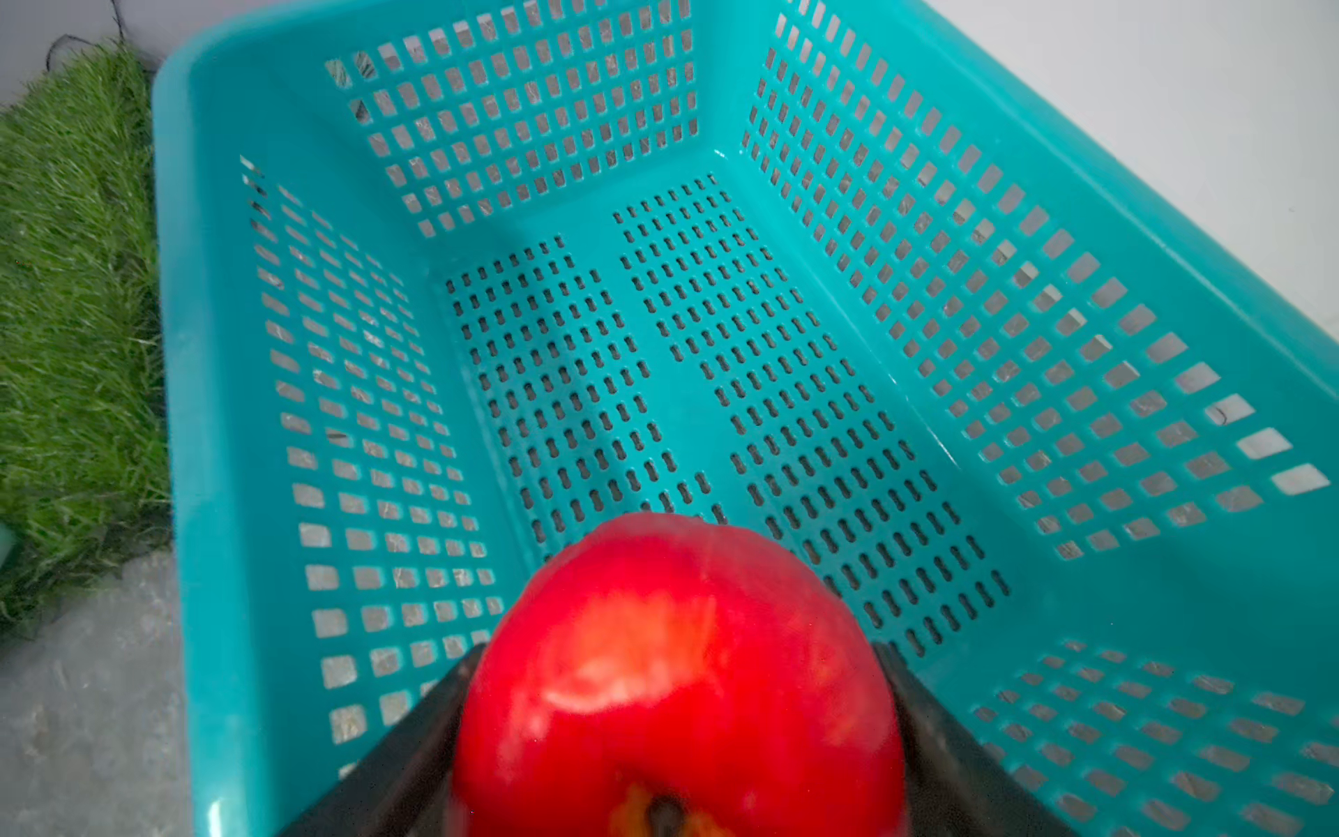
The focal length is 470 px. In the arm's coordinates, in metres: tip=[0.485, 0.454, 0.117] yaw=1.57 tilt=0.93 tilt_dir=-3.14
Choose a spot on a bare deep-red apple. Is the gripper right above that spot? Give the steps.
Bare deep-red apple: pixel (682, 682)
Where the gripper would land: (675, 674)
Error right in the picture: about 0.001 m
Error up in the picture: about 0.000 m
Picture right, in the arm's axes = (cos(yaw), sin(yaw)) = (cos(1.57), sin(1.57)) = (0.001, 1.000)
Picture up, in the arm's axes = (-sin(yaw), cos(yaw)) = (-1.000, 0.001)
Move = error right * picture right + error up * picture up = 0.001 * (0.001, 1.000) + 0.000 * (-1.000, 0.001) = (0.000, 0.001) m
Goal = tip + move = (0.485, 0.454) + (0.000, 0.001) = (0.485, 0.455) m
Distance to move = sqrt(0.000^2 + 0.001^2) = 0.001 m
Lined up (within 0.02 m)? 0.001 < 0.02, so yes
